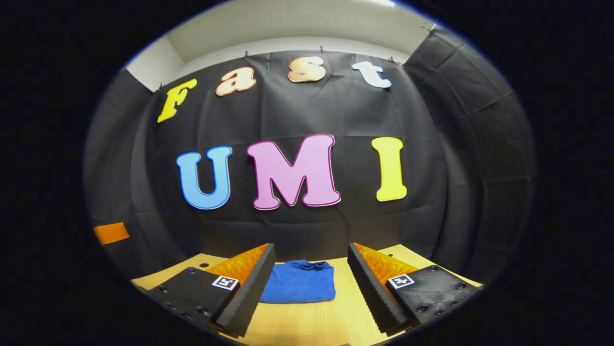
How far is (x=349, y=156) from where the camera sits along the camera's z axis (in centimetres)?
60.3

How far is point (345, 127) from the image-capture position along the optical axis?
0.612 meters

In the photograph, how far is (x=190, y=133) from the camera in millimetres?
566

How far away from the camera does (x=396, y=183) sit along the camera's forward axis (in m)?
0.597

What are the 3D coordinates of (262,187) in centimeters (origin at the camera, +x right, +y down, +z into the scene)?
(-18.7, 4.9, 60.0)

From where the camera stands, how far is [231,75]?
0.628m

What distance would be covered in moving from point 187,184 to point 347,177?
28.51 inches

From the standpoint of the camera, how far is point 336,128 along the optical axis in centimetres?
61.1

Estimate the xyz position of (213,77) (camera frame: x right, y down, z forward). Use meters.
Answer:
(-0.569, -0.679, 0.600)

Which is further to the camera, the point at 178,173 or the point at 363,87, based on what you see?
the point at 363,87

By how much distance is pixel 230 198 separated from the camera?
0.597 meters

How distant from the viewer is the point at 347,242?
591 mm

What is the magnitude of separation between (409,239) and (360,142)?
0.590 m

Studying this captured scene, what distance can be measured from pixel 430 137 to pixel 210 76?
4.396 feet

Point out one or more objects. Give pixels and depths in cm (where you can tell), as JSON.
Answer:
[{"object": "garment", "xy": [298, 282], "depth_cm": 42.2}, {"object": "bench", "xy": [307, 322]}]

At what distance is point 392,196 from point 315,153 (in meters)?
0.390

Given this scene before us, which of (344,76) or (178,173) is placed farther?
(344,76)
